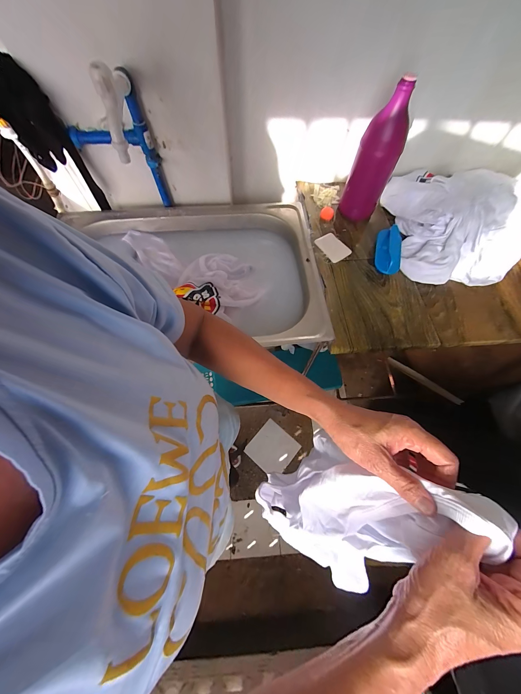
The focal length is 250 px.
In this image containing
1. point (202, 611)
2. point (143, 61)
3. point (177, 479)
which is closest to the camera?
point (177, 479)

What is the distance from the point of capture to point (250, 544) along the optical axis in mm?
1023

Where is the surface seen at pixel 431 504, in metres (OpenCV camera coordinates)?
(0.153, 0.141, 0.225)

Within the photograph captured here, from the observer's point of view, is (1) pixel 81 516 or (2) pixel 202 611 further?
(2) pixel 202 611

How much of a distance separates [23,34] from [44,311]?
579 mm

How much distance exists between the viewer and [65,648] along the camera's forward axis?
10.9 cm

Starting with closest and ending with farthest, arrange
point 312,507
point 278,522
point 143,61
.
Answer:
point 312,507 < point 143,61 < point 278,522

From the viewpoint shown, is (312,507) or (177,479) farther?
(312,507)

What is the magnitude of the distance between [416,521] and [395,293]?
436mm

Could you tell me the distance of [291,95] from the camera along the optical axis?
0.526 meters

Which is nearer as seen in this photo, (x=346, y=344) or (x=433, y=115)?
(x=346, y=344)

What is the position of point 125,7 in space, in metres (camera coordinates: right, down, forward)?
(-0.198, -0.499, 0.370)

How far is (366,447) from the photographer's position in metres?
0.245

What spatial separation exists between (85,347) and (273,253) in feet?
1.868

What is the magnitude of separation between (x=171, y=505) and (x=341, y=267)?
21.56 inches

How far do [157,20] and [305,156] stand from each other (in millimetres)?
434

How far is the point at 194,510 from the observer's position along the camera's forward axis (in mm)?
201

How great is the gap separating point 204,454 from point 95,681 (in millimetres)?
126

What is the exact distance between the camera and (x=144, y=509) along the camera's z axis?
0.550 feet

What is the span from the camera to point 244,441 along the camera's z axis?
119.1 centimetres

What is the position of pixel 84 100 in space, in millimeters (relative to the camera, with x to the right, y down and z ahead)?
(-320, -450, 457)

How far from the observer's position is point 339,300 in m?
0.525

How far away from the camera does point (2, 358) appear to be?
120mm
